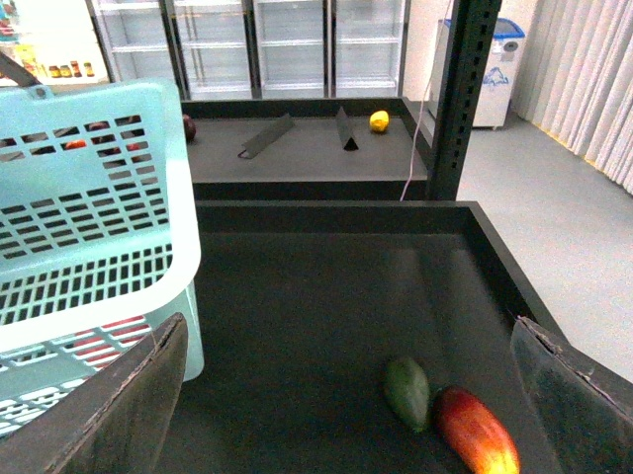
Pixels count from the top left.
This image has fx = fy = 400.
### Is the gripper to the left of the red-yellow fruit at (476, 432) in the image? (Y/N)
Y.

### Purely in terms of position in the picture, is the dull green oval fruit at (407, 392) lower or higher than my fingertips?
The dull green oval fruit at (407, 392) is lower in the picture.

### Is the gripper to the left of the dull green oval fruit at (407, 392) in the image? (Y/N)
Y.

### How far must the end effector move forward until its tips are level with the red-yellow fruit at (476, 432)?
192 millimetres.

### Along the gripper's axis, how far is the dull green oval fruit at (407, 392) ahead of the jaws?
I'd say 249 millimetres.

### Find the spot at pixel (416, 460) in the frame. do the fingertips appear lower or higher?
The fingertips are higher in the frame.

